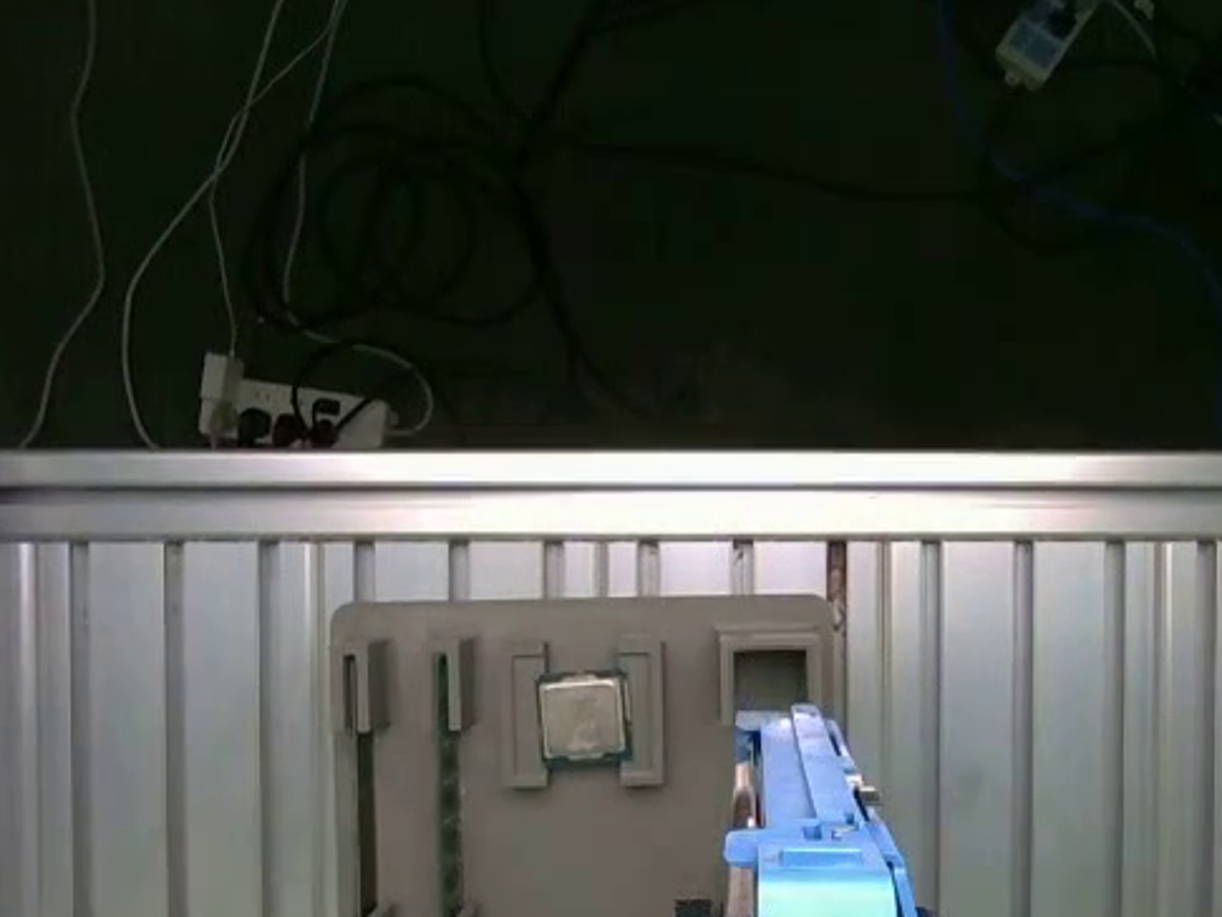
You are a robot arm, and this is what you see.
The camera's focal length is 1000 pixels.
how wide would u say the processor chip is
3.6 cm
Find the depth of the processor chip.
40.2 cm
